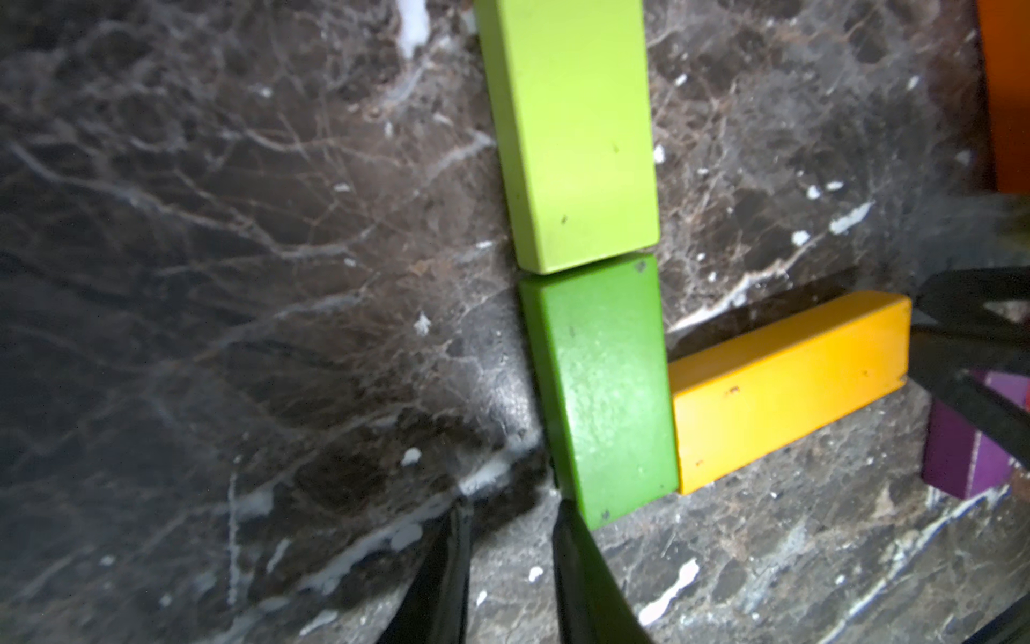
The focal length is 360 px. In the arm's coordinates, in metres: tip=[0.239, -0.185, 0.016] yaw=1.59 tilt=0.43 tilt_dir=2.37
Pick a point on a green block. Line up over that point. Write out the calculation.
Green block: at (602, 389)
Where the gripper would land: (501, 505)
Gap right in the image ≈ 0.020 m
Gap up in the image ≈ 0.035 m
Image right, in the arm's axes = (cos(yaw), sin(yaw)) = (cos(1.59), sin(1.59)) = (-0.019, 1.000)
Image up, in the arm's axes = (-sin(yaw), cos(yaw)) = (-1.000, -0.019)
Move = gap right × image right + gap up × image up = 0.020 × (-0.019, 1.000) + 0.035 × (-1.000, -0.019) = (-0.035, 0.019) m
Goal = tip + move = (0.239, -0.185) + (-0.035, 0.019) = (0.204, -0.166) m
Distance to move = √((-0.035)² + 0.019²) = 0.040 m
Already lined up (within 0.02 m)? 0.040 ≥ 0.02, so no
